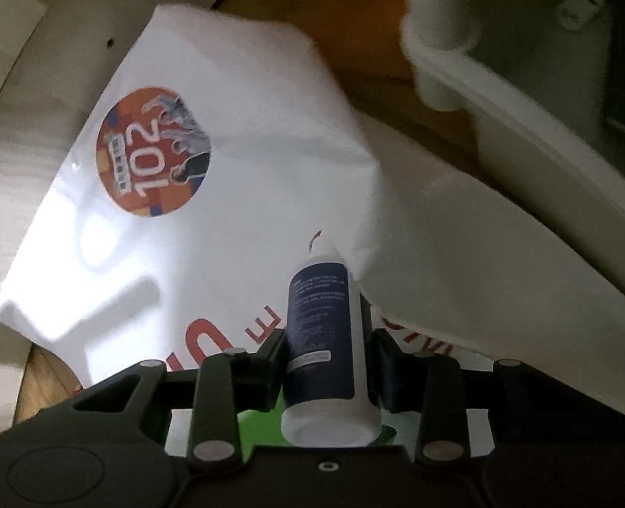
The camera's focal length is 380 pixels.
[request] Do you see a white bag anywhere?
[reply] Yes.
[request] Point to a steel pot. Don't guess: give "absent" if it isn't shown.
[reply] absent
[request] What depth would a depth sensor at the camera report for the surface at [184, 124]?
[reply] Approx. 21.9 cm.
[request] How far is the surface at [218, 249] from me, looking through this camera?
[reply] Approx. 22.2 cm.
